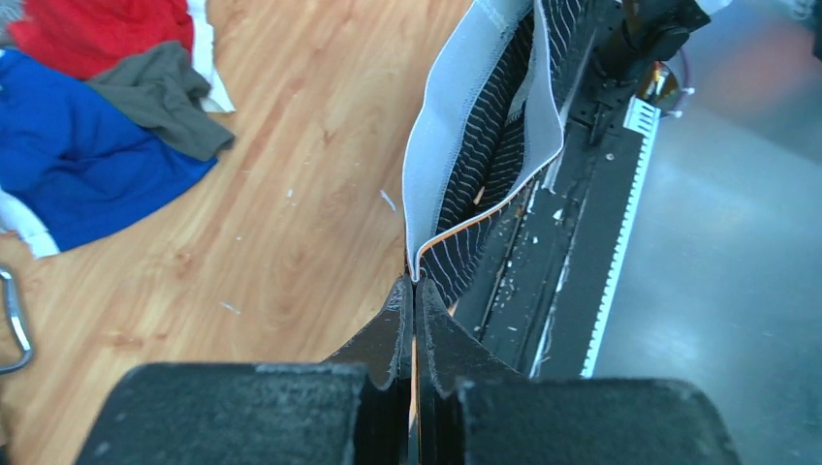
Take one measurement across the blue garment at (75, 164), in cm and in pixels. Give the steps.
True size ≈ 12.6 cm
Edges: (42, 222), (110, 105)
Apparent size = √((110 - 42)² + (222 - 105)²) = 135 px
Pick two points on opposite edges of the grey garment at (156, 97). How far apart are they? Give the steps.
True size ≈ 11.1 cm
Edges: (130, 57), (196, 158)
Apparent size = √((196 - 130)² + (158 - 57)²) = 121 px
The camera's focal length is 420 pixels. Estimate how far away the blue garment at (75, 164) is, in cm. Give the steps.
Distance = focal length × true size / apparent size = 420 × 12.6 / 135 = 39.2 cm
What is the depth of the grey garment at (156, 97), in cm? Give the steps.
Distance = focal length × true size / apparent size = 420 × 11.1 / 121 = 38.5 cm
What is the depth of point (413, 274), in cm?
14.2
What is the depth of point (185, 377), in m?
0.03
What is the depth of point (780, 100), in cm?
59.1
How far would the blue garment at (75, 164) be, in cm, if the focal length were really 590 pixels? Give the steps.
Distance = focal length × true size / apparent size = 590 × 12.6 / 135 = 55.1 cm
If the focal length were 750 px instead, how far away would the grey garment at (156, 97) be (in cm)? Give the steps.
Distance = focal length × true size / apparent size = 750 × 11.1 / 121 = 68.8 cm
